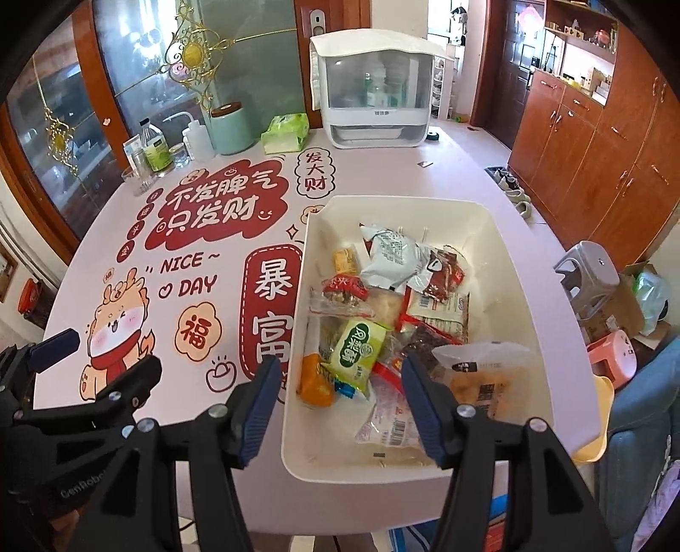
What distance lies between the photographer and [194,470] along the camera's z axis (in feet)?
0.163

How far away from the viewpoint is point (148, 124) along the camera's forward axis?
463 millimetres

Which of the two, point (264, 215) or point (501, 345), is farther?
point (264, 215)

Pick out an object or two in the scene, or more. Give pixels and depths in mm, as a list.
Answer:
- snacks (383,306): 288 mm
- white bin (497,240): 283 mm
- green packet (355,348): 240 mm

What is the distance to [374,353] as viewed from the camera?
0.787 feet

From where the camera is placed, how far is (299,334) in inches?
9.32

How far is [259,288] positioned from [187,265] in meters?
0.155

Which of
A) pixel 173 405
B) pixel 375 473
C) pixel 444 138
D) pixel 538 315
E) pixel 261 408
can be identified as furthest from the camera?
pixel 444 138

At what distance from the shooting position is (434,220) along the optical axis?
1.115 ft

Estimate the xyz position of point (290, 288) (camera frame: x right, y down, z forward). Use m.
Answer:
(-0.069, -0.005, 0.353)

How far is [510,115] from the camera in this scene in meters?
1.860

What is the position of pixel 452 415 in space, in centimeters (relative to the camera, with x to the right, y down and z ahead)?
(3.7, 4.0, 7.3)

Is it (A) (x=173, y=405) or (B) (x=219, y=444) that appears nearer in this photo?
(B) (x=219, y=444)

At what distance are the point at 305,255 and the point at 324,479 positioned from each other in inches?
8.39

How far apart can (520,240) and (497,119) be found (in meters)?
2.952

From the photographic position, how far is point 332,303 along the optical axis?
0.258 metres

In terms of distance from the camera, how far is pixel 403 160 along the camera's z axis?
528 millimetres

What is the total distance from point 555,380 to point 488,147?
2.712 metres
